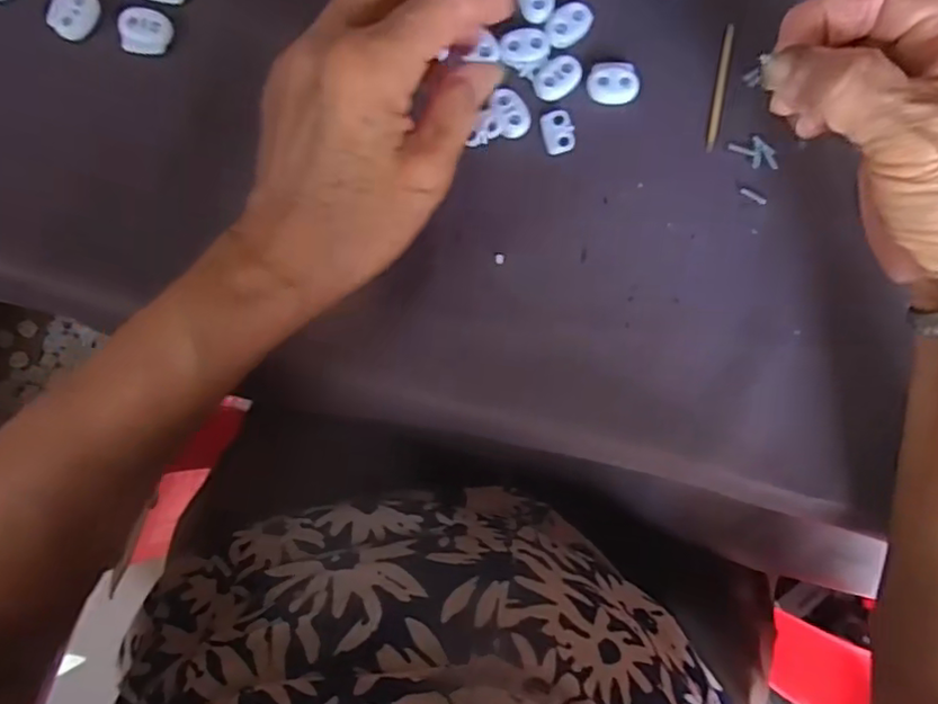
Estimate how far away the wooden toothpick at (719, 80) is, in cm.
31.5
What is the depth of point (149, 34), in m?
0.303
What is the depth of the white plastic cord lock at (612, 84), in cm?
31.0
